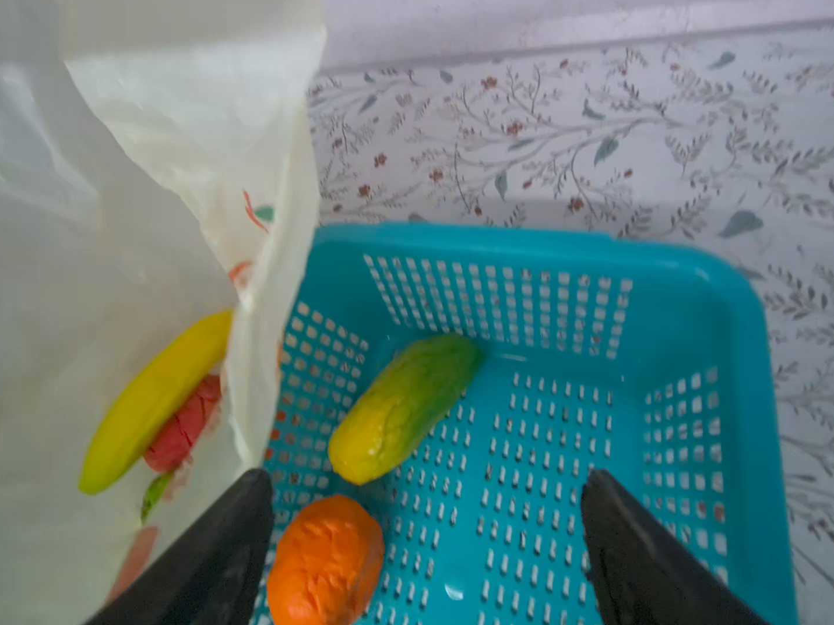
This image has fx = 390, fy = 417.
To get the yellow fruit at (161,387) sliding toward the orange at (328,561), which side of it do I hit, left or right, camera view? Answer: left
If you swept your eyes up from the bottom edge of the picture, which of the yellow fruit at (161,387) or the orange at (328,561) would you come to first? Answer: the orange
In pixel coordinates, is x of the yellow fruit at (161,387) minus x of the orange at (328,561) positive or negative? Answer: negative
